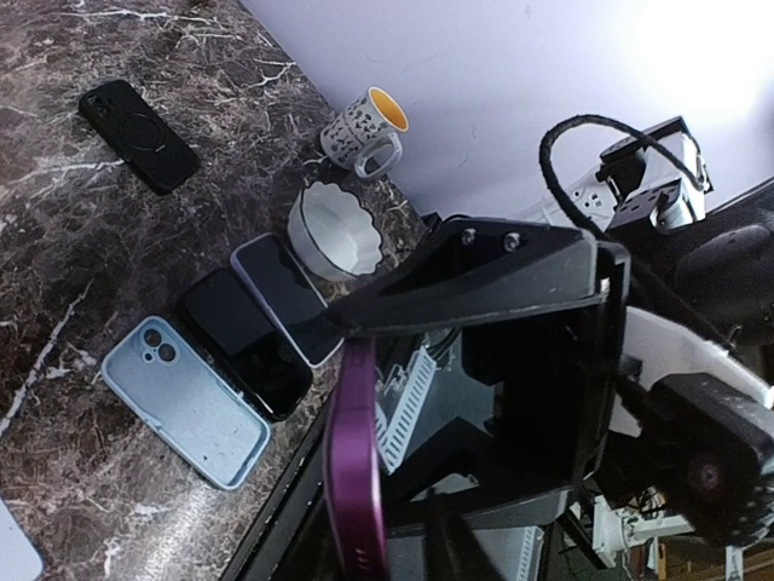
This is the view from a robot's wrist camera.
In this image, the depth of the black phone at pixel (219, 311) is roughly 36.8 centimeters.
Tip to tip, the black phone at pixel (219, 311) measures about 15.1 centimeters.
